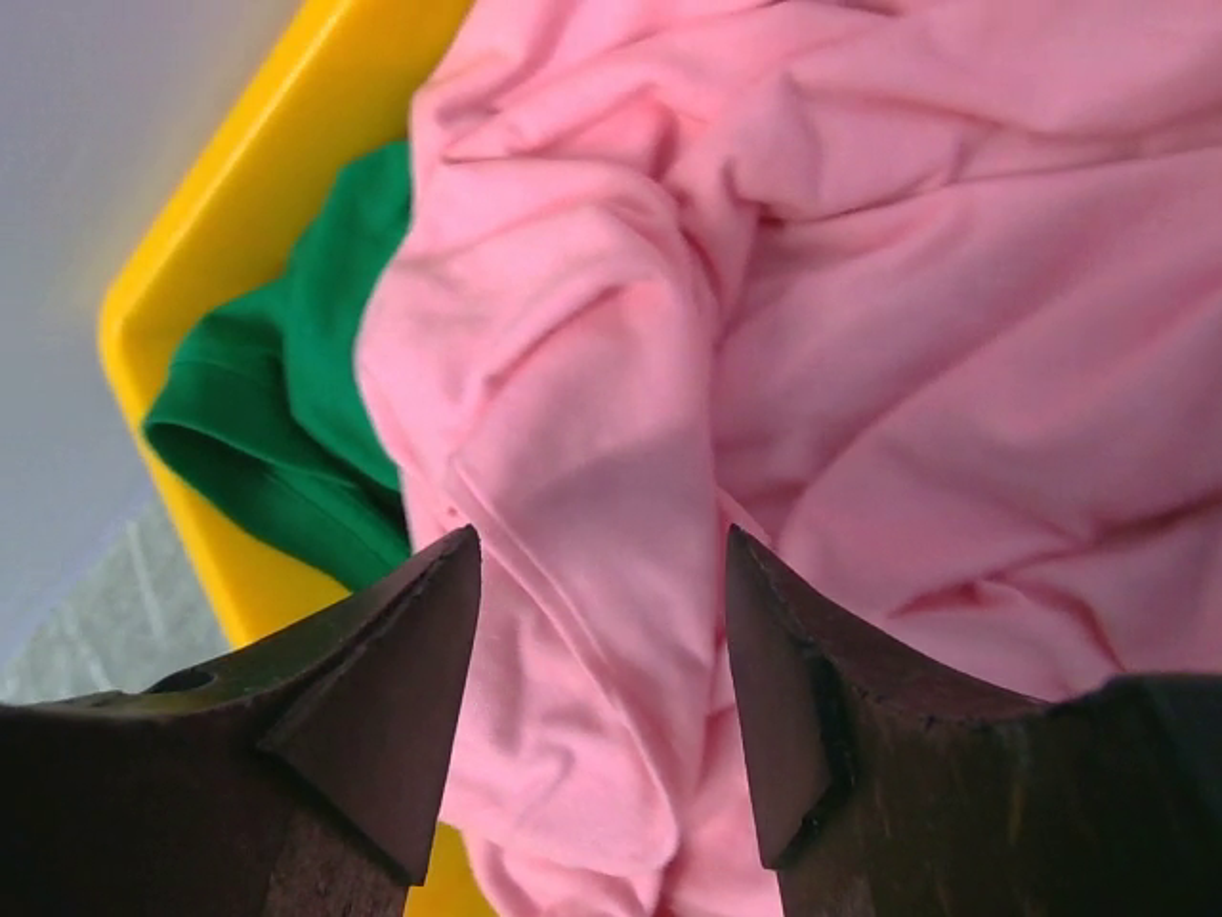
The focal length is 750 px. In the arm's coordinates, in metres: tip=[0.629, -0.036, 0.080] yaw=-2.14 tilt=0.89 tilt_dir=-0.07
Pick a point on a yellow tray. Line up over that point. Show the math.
Yellow tray: at (329, 96)
Going straight down, the gripper lands at: (610, 544)
Offset right in the image ≈ -0.074 m
Offset up in the image ≈ 0.099 m
Image right, in the arm's axes = (cos(yaw), sin(yaw)) = (cos(-2.14), sin(-2.14)) = (-0.539, -0.842)
Image up, in the arm's axes = (-sin(yaw), cos(yaw)) = (0.842, -0.539)
Move = offset right × image right + offset up × image up = -0.074 × (-0.539, -0.842) + 0.099 × (0.842, -0.539) = (0.123, 0.009) m
New position = tip + move = (0.629, -0.036) + (0.123, 0.009) = (0.752, -0.027) m
Length of the move = √(0.123² + 0.009²) = 0.123 m
Lined up already (within 0.02 m)? 0.123 ≥ 0.02, so no
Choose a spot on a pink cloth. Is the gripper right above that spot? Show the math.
Pink cloth: at (846, 277)
Going straight down, the gripper lands at: (610, 544)
Offset right in the image ≈ 0.038 m
Offset up in the image ≈ 0.054 m
Image right, in the arm's axes = (cos(yaw), sin(yaw)) = (cos(-2.14), sin(-2.14)) = (-0.539, -0.842)
Image up, in the arm's axes = (-sin(yaw), cos(yaw)) = (0.842, -0.539)
Move = offset right × image right + offset up × image up = 0.038 × (-0.539, -0.842) + 0.054 × (0.842, -0.539) = (0.025, -0.061) m
New position = tip + move = (0.629, -0.036) + (0.025, -0.061) = (0.654, -0.097) m
Length of the move = √(0.025² + (-0.061)²) = 0.066 m
Lined up (within 0.02 m)? 0.066 ≥ 0.02, so no
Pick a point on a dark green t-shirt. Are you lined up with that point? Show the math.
Dark green t-shirt: at (260, 421)
Going straight down, the gripper lands at: (610, 544)
Offset right in the image ≈ -0.112 m
Offset up in the image ≈ 0.021 m
Image right, in the arm's axes = (cos(yaw), sin(yaw)) = (cos(-2.14), sin(-2.14)) = (-0.539, -0.842)
Image up, in the arm's axes = (-sin(yaw), cos(yaw)) = (0.842, -0.539)
Move = offset right × image right + offset up × image up = -0.112 × (-0.539, -0.842) + 0.021 × (0.842, -0.539) = (0.078, 0.083) m
New position = tip + move = (0.629, -0.036) + (0.078, 0.083) = (0.707, 0.047) m
Length of the move = √(0.078² + 0.083²) = 0.114 m
Lined up (within 0.02 m)? 0.114 ≥ 0.02, so no
